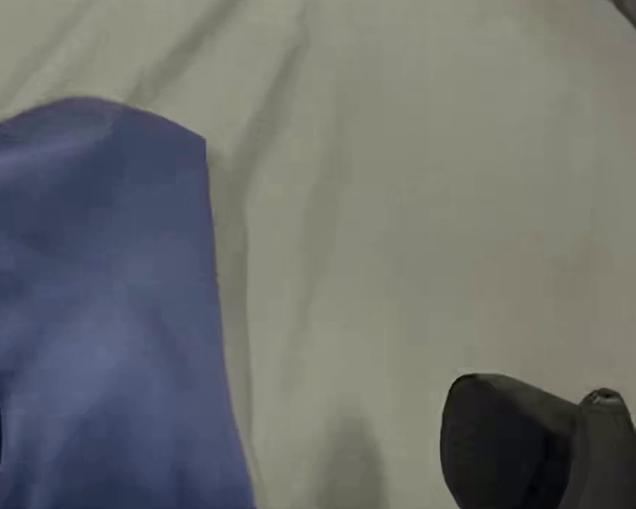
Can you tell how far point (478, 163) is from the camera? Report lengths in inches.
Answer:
8.7
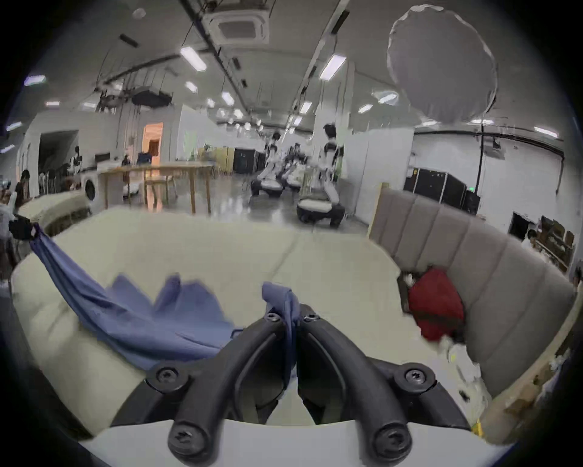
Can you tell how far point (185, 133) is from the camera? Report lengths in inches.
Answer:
213.5
